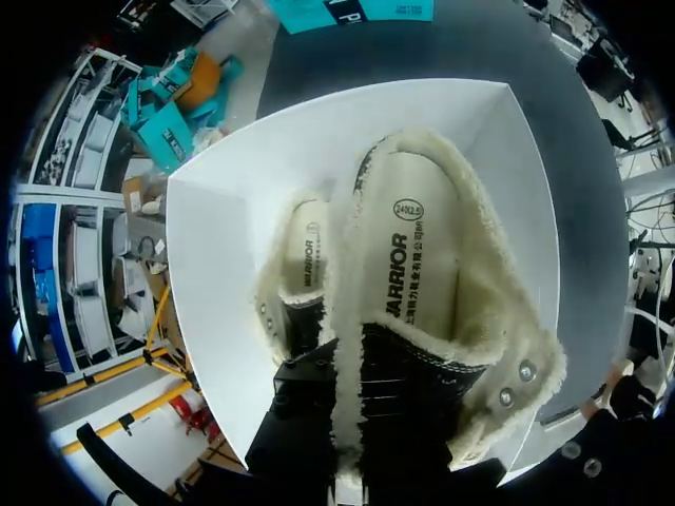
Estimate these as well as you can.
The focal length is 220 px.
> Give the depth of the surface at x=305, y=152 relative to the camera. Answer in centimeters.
Approx. 18.8 cm
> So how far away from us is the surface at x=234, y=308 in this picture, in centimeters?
Approx. 24.0 cm
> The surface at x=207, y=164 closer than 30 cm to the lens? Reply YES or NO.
YES
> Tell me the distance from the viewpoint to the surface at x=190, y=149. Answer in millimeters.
Approx. 1051 mm
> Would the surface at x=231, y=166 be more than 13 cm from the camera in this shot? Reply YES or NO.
YES
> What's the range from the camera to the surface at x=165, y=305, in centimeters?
Approx. 126.2 cm
